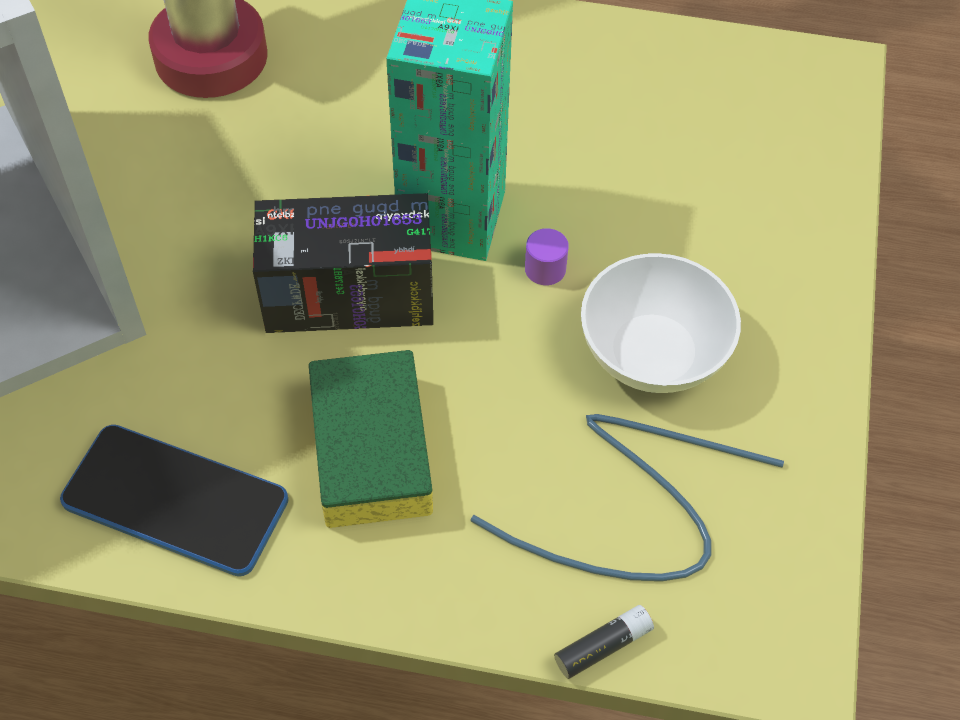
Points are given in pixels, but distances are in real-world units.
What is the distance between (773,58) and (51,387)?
2.127ft

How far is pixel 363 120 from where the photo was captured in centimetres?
113.8

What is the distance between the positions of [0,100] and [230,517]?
17.54 inches

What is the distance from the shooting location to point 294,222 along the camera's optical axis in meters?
0.98

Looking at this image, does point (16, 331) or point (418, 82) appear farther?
point (16, 331)

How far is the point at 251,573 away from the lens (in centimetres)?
92.1

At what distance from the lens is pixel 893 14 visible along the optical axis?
6.855 feet

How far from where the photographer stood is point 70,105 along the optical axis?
114.3 centimetres

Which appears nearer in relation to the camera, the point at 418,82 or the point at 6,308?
the point at 418,82

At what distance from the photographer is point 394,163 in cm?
98.8

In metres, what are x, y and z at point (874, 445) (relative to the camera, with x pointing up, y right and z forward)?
(-0.104, 0.480, 1.689)

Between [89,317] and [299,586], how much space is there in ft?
0.86

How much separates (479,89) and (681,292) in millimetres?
228

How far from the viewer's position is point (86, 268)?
1034mm

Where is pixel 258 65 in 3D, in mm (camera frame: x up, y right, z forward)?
(244, -183, 1150)

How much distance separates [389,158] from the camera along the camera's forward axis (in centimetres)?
111.6
